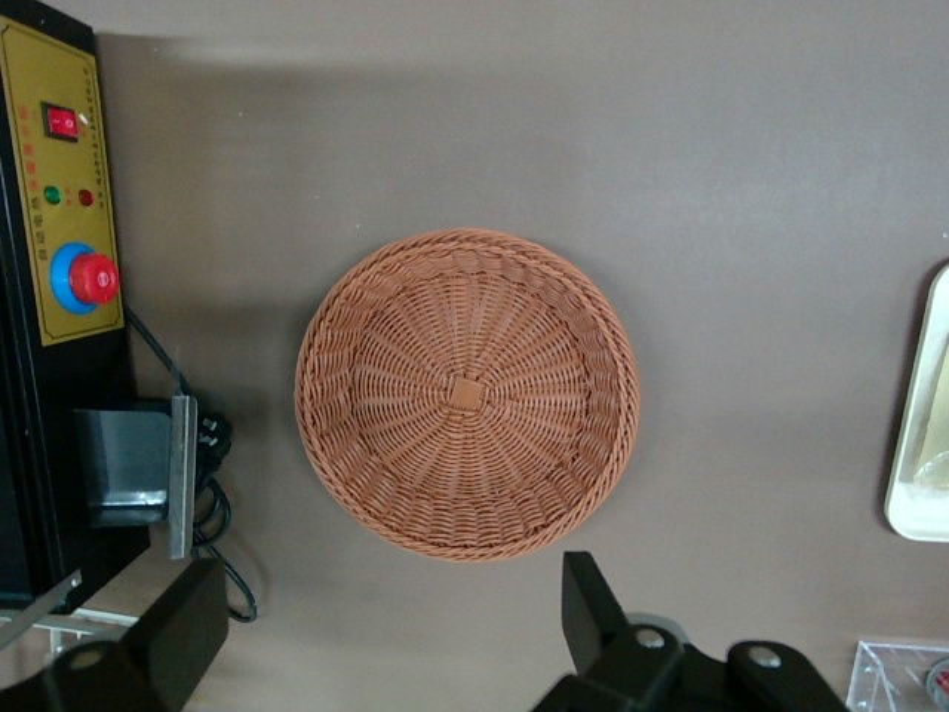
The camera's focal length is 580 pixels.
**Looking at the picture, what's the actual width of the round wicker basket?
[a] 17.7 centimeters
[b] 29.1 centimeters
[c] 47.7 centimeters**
[b]

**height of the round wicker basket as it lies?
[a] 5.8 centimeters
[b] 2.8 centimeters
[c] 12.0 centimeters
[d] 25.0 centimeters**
[a]

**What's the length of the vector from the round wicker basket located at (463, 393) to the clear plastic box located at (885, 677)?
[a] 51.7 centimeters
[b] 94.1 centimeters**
[a]

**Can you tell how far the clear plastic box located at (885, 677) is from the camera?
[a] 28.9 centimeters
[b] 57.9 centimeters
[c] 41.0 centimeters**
[b]

